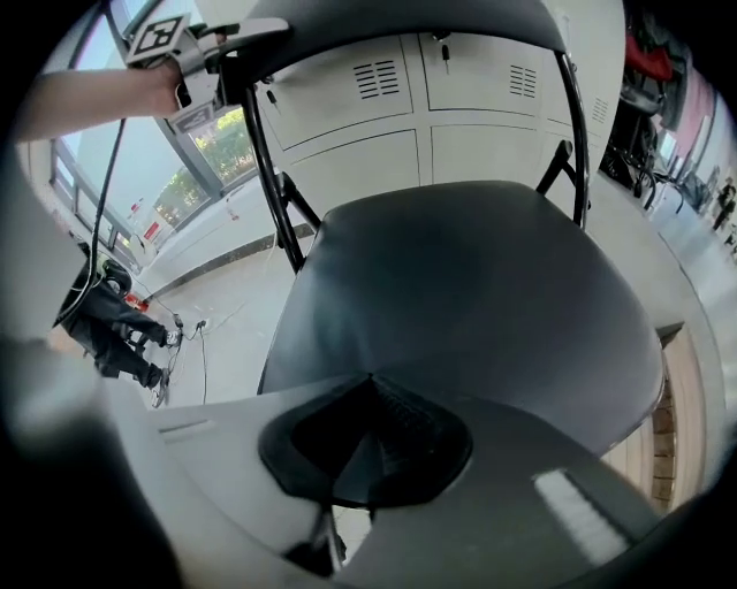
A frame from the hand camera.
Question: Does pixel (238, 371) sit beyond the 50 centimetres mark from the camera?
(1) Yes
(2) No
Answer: 1

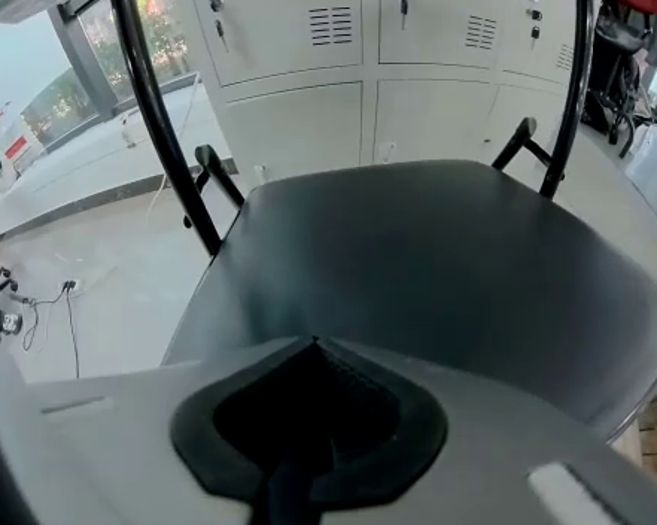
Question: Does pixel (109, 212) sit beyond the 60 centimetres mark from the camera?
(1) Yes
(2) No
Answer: 1

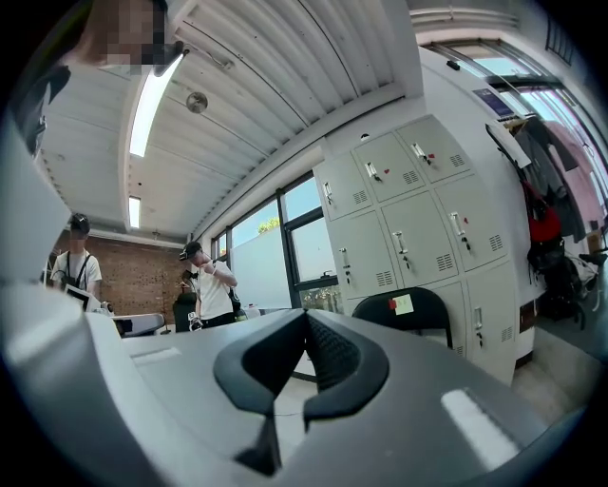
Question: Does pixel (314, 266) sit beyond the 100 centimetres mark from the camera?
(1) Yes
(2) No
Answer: 1

